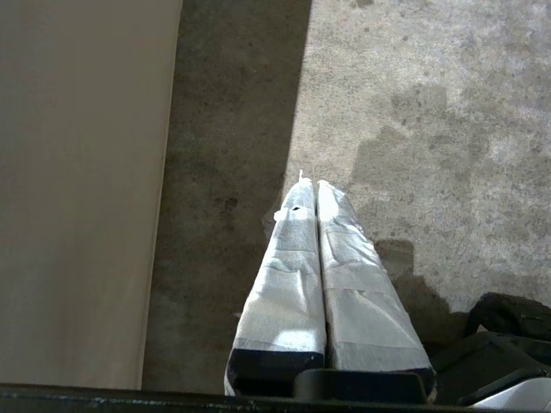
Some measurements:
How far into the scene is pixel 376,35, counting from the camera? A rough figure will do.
51 cm

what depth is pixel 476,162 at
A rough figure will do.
53 cm

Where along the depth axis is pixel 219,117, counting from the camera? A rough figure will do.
53 cm

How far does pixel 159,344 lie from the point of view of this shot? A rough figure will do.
58 cm

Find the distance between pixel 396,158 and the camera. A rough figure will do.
53 cm

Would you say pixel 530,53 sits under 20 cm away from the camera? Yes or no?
no

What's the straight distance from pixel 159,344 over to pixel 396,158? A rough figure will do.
46 cm

